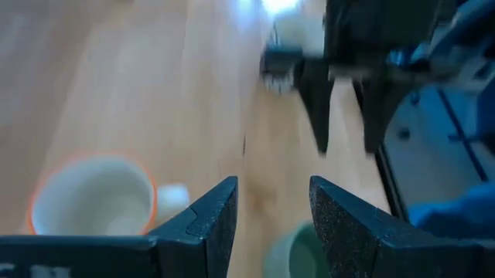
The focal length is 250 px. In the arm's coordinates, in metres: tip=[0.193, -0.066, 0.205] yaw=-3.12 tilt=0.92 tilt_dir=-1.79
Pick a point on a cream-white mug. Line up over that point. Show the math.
Cream-white mug: at (91, 196)
Spot straight below the gripper: (204, 249)
Gap right in the image ≈ -0.119 m
Gap up in the image ≈ 0.038 m
Image right, in the arm's axes = (cos(yaw), sin(yaw)) = (cos(-3.12), sin(-3.12)) = (-1.000, -0.022)
Image up, in the arm's axes = (-sin(yaw), cos(yaw)) = (0.022, -1.000)
Move = gap right · image right + gap up · image up = -0.119 · (-1.000, -0.022) + 0.038 · (0.022, -1.000) = (0.120, -0.035) m
Goal = tip + move = (0.193, -0.066) + (0.120, -0.035) = (0.313, -0.101) m
Length of the move = √(0.120² + (-0.035)²) = 0.125 m
Lined up before moving (within 0.02 m)? 0.125 ≥ 0.02, so no
